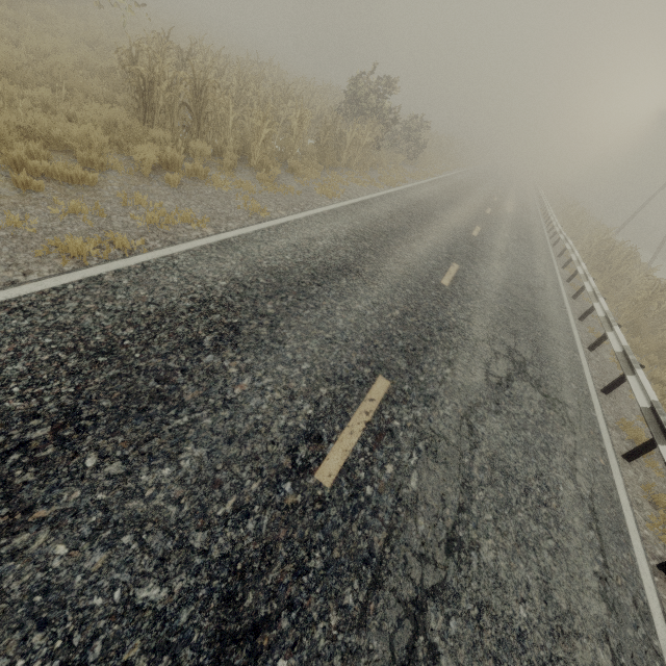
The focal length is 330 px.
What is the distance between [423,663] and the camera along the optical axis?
2328 mm

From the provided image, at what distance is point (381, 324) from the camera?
537cm

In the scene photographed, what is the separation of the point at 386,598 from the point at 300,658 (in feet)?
2.46

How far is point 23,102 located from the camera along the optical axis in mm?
6777

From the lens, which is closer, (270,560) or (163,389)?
(270,560)

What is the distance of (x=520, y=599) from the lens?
116 inches

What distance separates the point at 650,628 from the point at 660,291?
39.1ft

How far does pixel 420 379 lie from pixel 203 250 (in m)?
3.85

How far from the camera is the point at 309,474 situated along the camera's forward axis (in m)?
3.03

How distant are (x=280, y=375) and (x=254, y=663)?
2.34 meters

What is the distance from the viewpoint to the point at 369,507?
3014 mm

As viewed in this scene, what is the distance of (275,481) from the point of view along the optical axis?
2865 mm

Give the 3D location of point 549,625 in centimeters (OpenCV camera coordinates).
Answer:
(188, 254, 289)

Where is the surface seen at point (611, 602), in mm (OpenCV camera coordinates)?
(2782, 2689, 3328)

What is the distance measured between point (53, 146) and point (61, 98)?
2730mm

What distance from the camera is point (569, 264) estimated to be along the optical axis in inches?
614

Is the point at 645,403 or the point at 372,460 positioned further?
the point at 645,403

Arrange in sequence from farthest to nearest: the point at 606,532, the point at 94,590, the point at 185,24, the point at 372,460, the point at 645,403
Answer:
the point at 185,24 → the point at 645,403 → the point at 606,532 → the point at 372,460 → the point at 94,590

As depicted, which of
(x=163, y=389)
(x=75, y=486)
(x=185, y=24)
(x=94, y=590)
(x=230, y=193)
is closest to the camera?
(x=94, y=590)

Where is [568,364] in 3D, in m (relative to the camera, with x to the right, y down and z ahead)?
(5.08, 0.68, 7.17)

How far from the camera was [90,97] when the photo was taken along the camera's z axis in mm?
8453

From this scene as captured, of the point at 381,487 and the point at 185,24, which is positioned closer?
the point at 381,487
